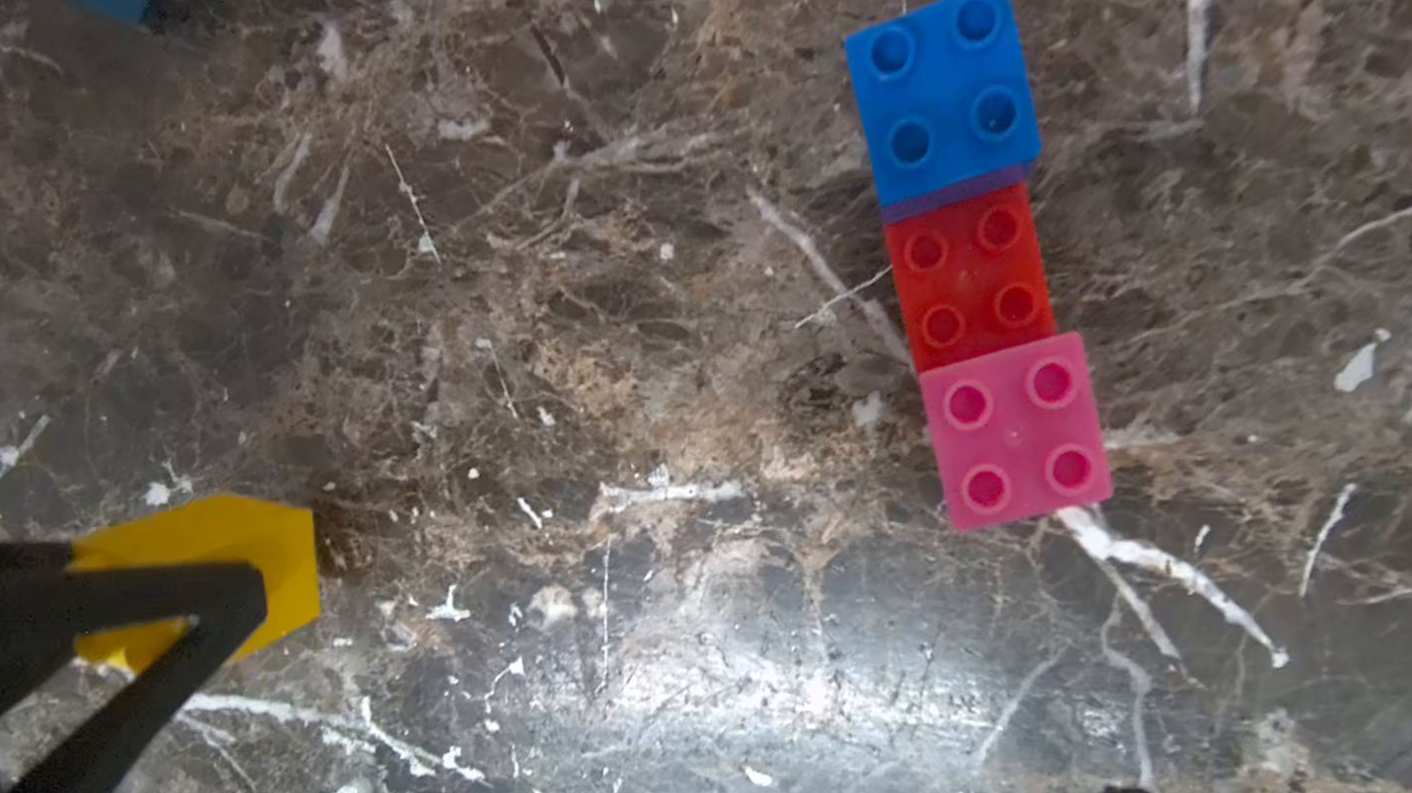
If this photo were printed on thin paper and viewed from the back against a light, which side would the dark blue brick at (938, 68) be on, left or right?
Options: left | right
left
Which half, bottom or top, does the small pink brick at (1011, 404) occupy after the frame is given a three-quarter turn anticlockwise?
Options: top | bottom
bottom
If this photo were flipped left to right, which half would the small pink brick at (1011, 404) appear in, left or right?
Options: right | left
left
